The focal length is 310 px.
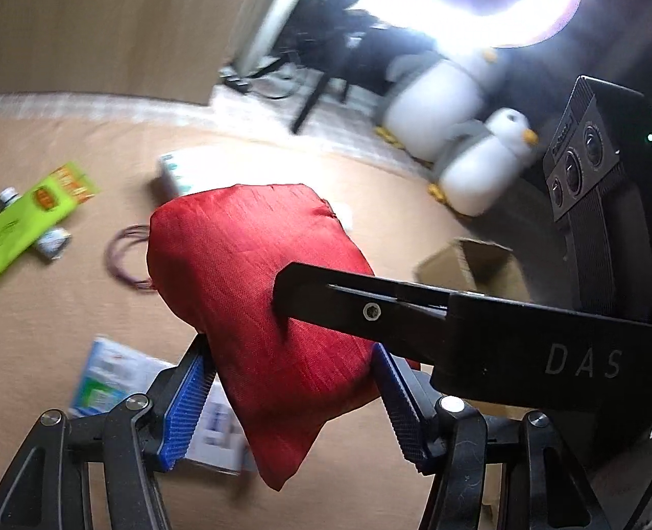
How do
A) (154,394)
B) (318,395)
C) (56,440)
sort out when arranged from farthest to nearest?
(318,395) → (154,394) → (56,440)

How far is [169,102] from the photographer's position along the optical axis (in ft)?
0.98

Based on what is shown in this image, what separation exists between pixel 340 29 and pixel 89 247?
393 mm

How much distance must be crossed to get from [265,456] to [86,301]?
0.16 meters

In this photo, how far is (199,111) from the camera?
315mm

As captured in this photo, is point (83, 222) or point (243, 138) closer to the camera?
point (83, 222)

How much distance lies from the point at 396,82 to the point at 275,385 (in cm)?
54.7

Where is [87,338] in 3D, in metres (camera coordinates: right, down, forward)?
(-0.150, 0.049, 0.154)

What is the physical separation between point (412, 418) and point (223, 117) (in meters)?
0.36

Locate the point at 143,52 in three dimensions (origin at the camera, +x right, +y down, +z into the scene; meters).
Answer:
(-0.190, -0.230, 0.237)

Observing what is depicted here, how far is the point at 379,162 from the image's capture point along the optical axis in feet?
1.51

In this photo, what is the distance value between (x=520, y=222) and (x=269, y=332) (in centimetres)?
89.6

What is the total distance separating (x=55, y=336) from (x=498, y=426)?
23.0cm

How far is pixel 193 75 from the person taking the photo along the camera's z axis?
287 millimetres

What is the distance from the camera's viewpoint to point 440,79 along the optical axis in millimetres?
430

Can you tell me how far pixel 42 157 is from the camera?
18.0 centimetres

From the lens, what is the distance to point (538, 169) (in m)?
1.04

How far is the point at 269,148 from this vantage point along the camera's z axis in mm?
338

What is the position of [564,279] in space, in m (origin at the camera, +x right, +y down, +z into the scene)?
(0.806, 0.054, 0.832)

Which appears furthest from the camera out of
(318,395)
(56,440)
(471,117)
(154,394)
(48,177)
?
(471,117)

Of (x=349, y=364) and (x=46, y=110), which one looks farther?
(x=46, y=110)

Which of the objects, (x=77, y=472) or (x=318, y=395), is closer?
(x=77, y=472)

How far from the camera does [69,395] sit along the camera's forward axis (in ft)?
0.43
